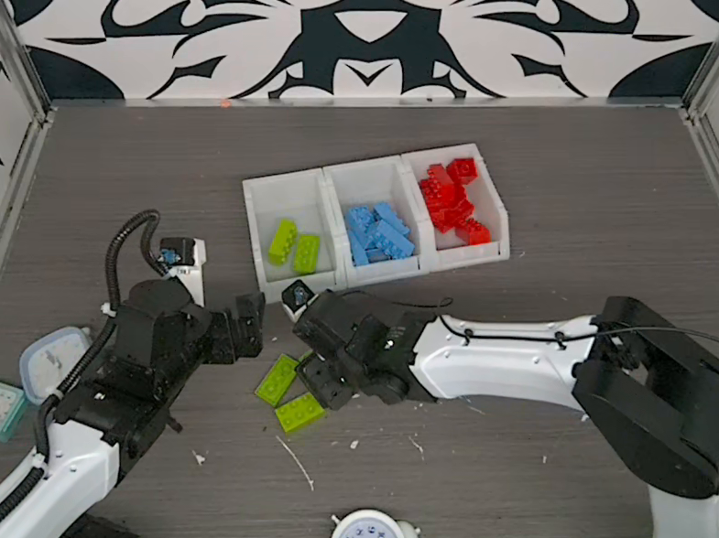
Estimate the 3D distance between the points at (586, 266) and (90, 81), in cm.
89.8
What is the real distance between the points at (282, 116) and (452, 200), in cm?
38.9
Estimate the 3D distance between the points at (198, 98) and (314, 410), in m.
0.639
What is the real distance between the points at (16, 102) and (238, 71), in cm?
40.1
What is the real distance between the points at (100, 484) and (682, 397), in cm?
46.0
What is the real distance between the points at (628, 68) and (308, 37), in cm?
57.6
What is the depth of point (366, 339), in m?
0.713
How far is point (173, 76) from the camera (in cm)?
124.1
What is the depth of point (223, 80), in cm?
124.2
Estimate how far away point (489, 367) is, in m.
0.582
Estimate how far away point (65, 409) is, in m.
0.598
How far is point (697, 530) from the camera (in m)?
0.582
